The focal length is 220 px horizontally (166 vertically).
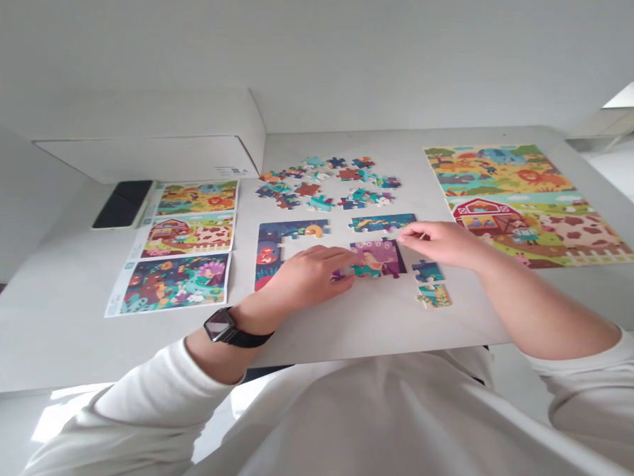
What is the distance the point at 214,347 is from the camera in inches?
10.35

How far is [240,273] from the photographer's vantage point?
1.333 ft

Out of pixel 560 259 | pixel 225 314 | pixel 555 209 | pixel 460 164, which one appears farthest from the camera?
pixel 460 164

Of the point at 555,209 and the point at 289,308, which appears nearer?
the point at 289,308

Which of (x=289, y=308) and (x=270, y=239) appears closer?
(x=289, y=308)

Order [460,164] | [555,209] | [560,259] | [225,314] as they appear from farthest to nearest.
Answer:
[460,164]
[555,209]
[560,259]
[225,314]

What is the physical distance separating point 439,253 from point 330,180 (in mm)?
344

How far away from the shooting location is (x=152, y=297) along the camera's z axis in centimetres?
40.4

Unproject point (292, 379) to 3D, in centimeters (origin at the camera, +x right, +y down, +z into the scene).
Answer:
(-4.3, 32.4, 37.5)

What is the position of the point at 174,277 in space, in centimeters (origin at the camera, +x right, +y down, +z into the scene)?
(-24.0, 9.0, 41.6)

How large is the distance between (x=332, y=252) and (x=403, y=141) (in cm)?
51.8

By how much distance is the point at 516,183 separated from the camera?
46.9 centimetres

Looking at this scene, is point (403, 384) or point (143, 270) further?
point (143, 270)

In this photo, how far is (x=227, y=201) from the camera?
516 millimetres

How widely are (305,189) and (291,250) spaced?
0.20 m

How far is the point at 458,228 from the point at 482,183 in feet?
1.01

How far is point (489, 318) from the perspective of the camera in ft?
0.95

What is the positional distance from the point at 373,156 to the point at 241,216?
1.236 ft

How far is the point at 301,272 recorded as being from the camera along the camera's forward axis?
29.4 cm

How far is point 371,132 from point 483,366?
0.81m

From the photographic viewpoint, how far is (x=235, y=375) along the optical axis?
268 mm

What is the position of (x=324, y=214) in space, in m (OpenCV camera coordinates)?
(0.018, -0.063, 0.466)

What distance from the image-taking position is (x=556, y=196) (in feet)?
1.43
